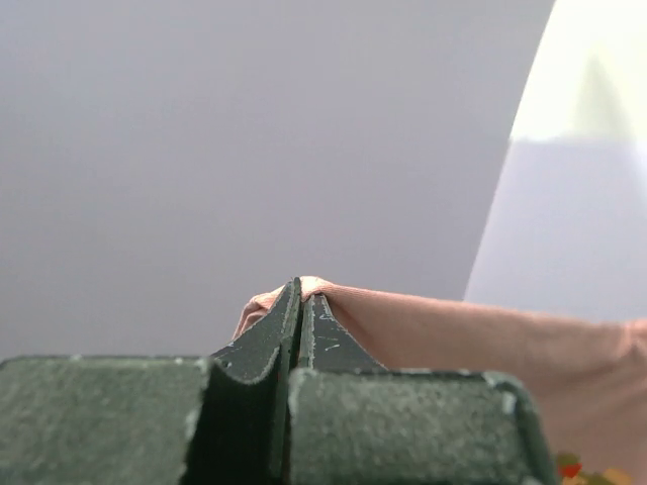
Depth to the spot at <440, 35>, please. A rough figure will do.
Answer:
around 77 centimeters
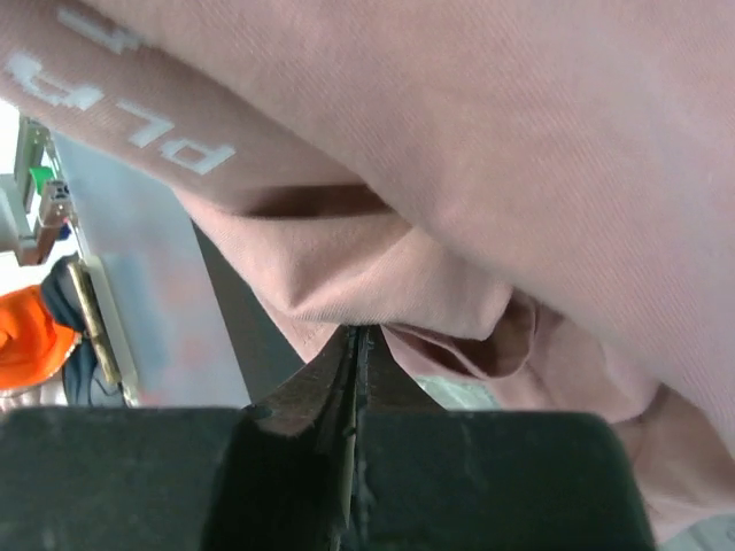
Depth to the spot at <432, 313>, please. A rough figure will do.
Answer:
around 11 centimeters
